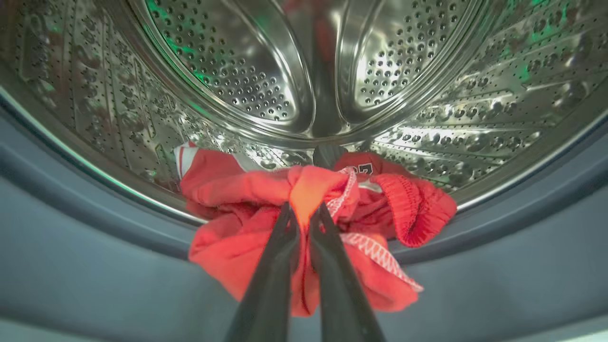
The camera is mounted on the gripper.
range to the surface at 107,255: 13.2 centimetres.
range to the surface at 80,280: 11.5 centimetres.
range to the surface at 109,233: 14.2 centimetres.
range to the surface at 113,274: 12.8 centimetres.
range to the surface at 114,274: 12.9 centimetres.
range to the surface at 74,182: 13.9 centimetres.
